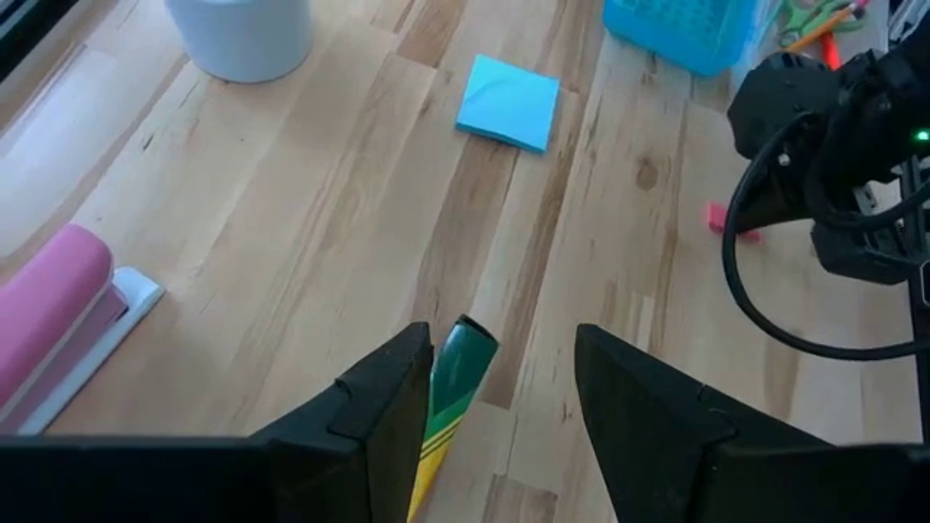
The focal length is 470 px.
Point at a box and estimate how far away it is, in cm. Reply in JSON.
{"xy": [454, 381], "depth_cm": 24.2}
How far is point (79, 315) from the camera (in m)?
0.231
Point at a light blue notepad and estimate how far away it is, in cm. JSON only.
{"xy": [507, 100], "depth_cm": 39.7}
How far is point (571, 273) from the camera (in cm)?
36.1
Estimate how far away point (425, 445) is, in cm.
22.9
